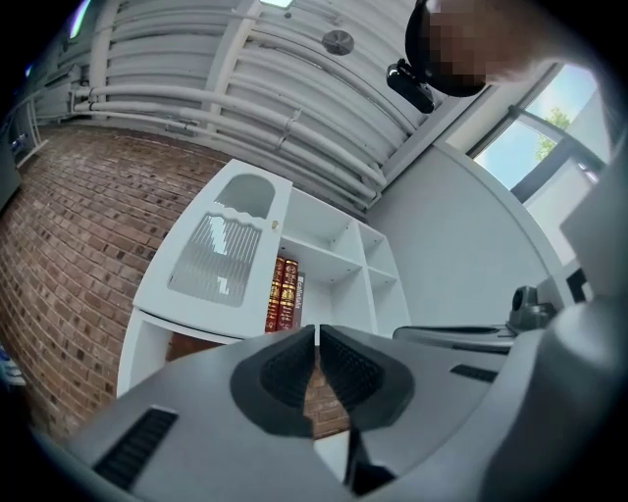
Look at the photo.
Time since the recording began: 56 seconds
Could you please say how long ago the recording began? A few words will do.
56 seconds ago
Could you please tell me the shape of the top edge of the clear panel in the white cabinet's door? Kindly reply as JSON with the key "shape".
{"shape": "arched"}
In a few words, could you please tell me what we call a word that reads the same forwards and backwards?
A palindrome
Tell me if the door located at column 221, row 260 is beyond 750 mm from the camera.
No
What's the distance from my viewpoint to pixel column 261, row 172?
588 mm
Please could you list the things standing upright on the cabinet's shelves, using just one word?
Books
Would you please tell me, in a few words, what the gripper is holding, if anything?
Nothing, it's empty
